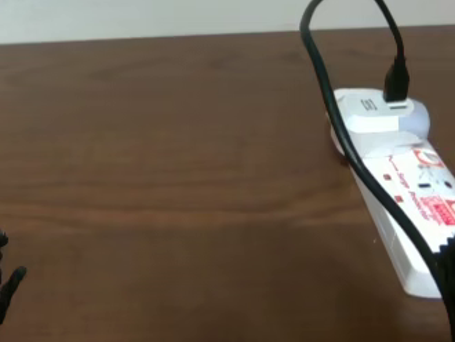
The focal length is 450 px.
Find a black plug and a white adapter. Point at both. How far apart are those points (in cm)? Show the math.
Black plug: at (397, 82), depth ≈ 34.0 cm
White adapter: at (388, 124), depth ≈ 32.5 cm
Gap in the image plane ≈ 3.5 cm
Depth gap = 34.0 − 32.5 = 1.5 cm
Total distance = √(gap in the image plane² + depth gap²) = √(3.5² + 1.5²) = 3.8 cm
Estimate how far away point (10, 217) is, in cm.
34.0
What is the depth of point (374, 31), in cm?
60.2
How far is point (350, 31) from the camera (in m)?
0.606
